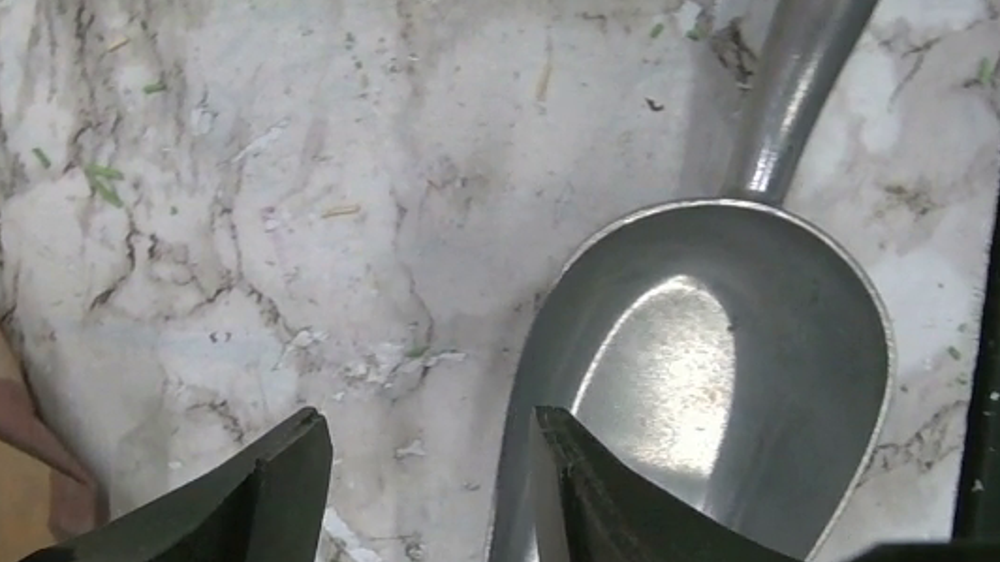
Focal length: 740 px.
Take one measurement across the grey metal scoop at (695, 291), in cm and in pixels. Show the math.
Real size ≈ 7.1 cm
Edges: (580, 253), (892, 357)
Size in pixels = √((892 − 580)² + (357 − 253)²) = 329 px
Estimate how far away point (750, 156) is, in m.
0.164
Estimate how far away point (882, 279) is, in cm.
19.4
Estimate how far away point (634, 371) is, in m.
0.202
